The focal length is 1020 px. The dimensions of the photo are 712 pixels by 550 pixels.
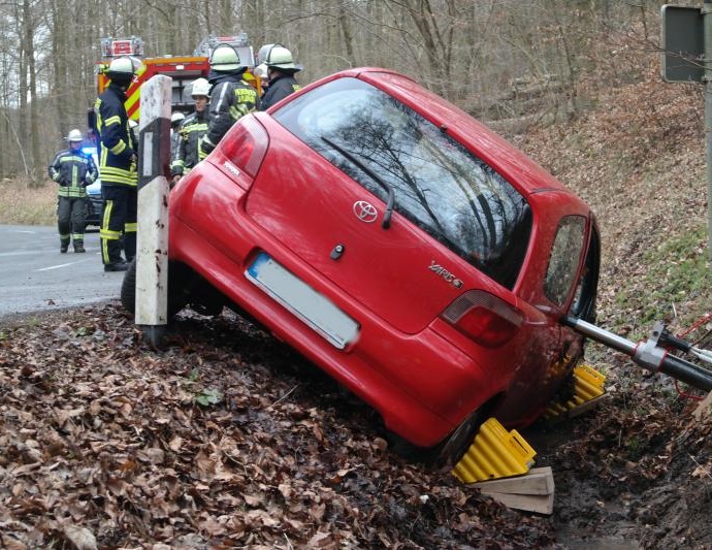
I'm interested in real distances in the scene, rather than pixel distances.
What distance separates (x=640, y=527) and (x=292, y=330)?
2.12 m

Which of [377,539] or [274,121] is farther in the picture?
[274,121]

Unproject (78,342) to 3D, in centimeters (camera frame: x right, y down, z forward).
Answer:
(-159, 38, 587)

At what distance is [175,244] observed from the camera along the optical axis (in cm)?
582

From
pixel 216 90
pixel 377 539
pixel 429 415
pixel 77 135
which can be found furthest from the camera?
pixel 77 135

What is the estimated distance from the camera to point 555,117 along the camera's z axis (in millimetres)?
21766

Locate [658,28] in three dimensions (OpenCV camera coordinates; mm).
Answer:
(5321, -4333, 18000)

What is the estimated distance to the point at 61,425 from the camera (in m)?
4.36

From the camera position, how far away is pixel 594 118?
20172 millimetres

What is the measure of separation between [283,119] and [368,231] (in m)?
0.96

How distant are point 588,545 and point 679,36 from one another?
352 centimetres

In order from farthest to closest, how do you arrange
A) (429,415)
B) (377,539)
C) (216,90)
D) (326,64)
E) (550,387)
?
(326,64) → (216,90) → (550,387) → (429,415) → (377,539)

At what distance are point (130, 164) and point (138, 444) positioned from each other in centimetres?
630

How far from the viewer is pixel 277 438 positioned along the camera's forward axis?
16.5 feet

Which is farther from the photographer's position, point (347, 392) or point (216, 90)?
point (216, 90)

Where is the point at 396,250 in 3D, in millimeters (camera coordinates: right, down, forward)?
(205, -125, 5164)

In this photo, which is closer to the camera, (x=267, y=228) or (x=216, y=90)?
(x=267, y=228)

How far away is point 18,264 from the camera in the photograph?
14.1m

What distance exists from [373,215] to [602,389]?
3.18 metres

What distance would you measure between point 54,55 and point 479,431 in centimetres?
3971

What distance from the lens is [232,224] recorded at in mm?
5527

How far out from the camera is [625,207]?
15617 mm

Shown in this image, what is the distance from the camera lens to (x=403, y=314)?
16.9 feet
